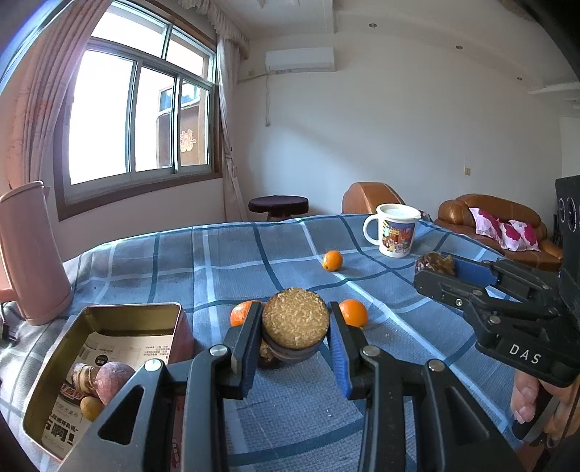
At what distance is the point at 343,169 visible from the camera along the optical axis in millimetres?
2373

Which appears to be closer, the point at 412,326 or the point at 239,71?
the point at 412,326

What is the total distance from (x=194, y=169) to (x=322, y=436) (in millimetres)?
2219

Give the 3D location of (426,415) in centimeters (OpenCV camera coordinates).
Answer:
(4.3, 5.3, 4.7)

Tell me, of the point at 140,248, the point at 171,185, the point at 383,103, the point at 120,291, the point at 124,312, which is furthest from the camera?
the point at 383,103

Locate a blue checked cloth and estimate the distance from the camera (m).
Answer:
(225, 261), 0.388 m

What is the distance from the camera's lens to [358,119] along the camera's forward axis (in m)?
2.119

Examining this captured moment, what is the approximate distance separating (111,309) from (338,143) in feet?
8.349

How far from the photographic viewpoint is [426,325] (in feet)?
0.764

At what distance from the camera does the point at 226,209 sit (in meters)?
2.479

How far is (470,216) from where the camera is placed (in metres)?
1.794

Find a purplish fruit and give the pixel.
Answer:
[114,376]

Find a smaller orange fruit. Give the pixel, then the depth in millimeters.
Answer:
(332, 260), 380 millimeters

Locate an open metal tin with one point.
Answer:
(54, 378)

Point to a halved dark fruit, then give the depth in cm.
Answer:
[295,320], 10.3 cm

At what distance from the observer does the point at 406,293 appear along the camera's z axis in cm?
30.9

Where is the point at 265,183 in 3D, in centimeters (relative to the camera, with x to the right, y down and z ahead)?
(-31.6, -80.7, 259.3)

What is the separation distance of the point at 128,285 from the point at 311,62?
2670mm

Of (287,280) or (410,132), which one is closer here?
(287,280)

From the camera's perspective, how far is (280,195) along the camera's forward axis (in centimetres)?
248.7

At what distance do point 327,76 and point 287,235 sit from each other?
251.8 centimetres

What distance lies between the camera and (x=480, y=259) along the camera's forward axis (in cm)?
31.5

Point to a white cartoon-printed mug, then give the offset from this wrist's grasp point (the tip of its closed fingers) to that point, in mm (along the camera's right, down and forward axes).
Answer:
(395,234), offset (210, -66, 287)
